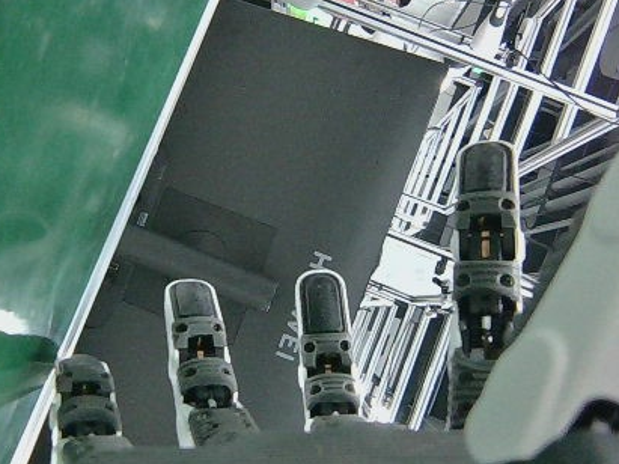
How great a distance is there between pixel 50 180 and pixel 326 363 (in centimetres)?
10.3

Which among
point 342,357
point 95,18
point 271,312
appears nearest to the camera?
point 95,18

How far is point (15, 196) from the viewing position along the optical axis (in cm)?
14.6

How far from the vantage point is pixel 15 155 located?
0.138m

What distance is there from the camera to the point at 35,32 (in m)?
0.125

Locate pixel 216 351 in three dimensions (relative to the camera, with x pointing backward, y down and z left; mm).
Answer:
(-213, 37, 29)

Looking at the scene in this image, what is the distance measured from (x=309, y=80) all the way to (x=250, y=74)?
0.060 m

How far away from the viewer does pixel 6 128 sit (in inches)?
5.08

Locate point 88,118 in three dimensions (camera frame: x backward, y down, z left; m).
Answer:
(-0.174, -0.029, 0.056)

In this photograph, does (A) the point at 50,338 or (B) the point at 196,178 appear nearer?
(A) the point at 50,338

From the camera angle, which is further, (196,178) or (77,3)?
(196,178)

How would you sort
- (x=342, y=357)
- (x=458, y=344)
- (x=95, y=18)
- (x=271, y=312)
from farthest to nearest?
1. (x=271, y=312)
2. (x=342, y=357)
3. (x=458, y=344)
4. (x=95, y=18)

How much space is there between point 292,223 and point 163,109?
1.394 feet

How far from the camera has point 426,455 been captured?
9.2 cm

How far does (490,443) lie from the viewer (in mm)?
77

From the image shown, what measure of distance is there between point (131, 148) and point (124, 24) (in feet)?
0.238

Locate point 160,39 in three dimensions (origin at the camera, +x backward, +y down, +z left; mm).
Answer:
(-212, -59, 46)

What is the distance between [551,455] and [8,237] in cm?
12.3

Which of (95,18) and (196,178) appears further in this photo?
(196,178)

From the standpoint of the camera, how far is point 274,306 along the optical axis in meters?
0.675

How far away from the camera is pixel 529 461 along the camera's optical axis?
2.82 inches

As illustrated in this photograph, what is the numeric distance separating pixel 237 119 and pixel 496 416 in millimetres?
642

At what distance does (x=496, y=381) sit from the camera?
78mm
